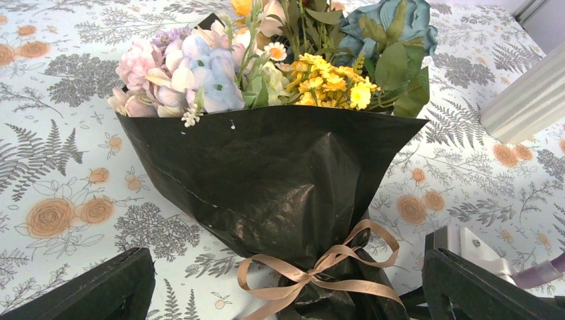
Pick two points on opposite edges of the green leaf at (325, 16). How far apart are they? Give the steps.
Physical size ≈ 3.2 cm
Endpoints: (310, 15), (339, 18)
Size in pixels = √((339 - 310)² + (18 - 15)²) = 29 px
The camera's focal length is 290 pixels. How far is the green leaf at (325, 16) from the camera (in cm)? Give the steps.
Depth = focal length × physical size / size in pixels = 290 × 3.2 / 29 = 32.0 cm
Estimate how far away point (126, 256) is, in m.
0.082
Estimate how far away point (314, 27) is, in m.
0.311
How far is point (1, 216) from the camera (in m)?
0.274
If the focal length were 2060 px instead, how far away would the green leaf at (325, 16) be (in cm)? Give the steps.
Depth = focal length × physical size / size in pixels = 2060 × 3.2 / 29 = 227.3 cm
